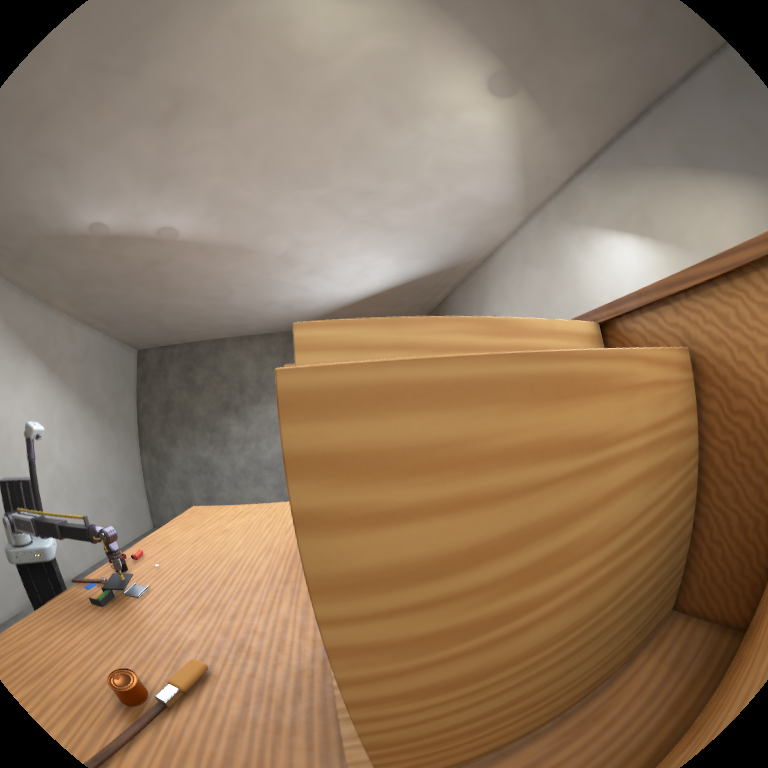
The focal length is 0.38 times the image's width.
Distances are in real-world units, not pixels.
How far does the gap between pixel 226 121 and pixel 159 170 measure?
1.604 ft

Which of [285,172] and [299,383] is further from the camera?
[285,172]

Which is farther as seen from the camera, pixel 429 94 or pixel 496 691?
pixel 429 94

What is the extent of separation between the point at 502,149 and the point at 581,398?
66.80 inches

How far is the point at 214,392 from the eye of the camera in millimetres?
3670

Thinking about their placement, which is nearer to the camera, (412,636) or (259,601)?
(412,636)

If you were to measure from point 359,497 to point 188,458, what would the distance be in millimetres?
4393

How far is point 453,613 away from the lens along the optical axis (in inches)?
7.72

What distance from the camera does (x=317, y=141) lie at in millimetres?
1087

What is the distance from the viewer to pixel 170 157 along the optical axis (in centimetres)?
87.7

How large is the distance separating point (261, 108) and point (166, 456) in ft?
14.194

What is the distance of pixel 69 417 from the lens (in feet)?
5.969

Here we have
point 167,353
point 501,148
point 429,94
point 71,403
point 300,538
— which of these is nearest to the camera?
point 300,538

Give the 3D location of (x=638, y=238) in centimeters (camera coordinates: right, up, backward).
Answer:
(138.7, 79.3, -102.0)

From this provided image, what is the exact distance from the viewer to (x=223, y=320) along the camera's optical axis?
10.450 feet

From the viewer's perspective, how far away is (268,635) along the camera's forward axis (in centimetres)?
59.9

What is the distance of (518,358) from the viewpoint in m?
0.241

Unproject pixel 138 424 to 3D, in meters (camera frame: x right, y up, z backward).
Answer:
(-3.716, -0.613, -3.301)

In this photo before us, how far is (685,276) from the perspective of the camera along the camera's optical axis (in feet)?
1.102

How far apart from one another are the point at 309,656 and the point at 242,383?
3.792 m

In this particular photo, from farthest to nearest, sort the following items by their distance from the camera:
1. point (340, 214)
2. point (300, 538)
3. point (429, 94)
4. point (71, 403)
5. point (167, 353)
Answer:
1. point (167, 353)
2. point (71, 403)
3. point (340, 214)
4. point (429, 94)
5. point (300, 538)

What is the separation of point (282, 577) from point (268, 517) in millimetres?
936

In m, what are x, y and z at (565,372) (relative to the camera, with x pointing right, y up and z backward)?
(0.181, 0.011, -0.253)
